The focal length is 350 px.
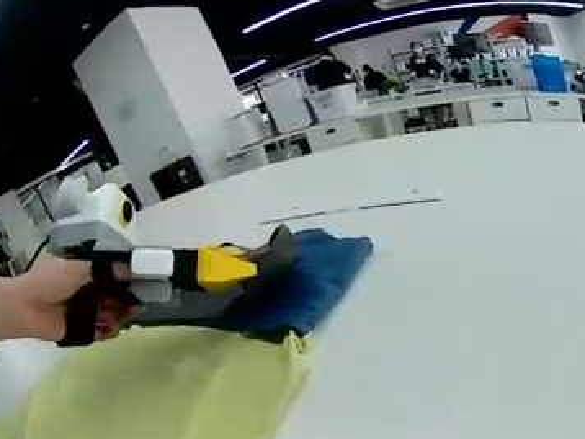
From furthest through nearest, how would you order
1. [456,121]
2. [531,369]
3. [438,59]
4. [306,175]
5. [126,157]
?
[438,59]
[456,121]
[126,157]
[306,175]
[531,369]

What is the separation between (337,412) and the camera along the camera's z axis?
0.169 meters

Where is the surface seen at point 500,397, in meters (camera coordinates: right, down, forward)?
(0.114, 0.082, 0.140)

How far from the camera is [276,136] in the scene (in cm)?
261.4

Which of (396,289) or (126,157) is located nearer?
(396,289)

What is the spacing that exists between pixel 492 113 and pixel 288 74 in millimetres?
1438

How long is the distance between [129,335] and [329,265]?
0.760 feet

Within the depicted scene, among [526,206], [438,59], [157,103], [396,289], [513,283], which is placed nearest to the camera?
[513,283]

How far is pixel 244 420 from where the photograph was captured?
17.9 centimetres

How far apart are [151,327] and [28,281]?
157 millimetres

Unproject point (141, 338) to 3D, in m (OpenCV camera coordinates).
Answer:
(-0.160, 0.122, 0.323)

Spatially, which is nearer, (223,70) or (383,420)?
(383,420)

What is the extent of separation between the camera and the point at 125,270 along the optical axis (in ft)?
0.807

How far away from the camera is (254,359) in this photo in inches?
9.21

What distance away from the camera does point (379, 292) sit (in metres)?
0.271

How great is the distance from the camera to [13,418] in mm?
245

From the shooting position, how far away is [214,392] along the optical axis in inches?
8.27

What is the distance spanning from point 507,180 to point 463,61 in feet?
18.716

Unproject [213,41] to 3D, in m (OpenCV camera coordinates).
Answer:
(-0.716, -1.910, 3.200)

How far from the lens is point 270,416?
0.176m

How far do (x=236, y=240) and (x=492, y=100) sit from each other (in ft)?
6.722

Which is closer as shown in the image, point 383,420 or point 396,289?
point 383,420

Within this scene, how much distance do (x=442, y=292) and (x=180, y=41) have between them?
10.930ft
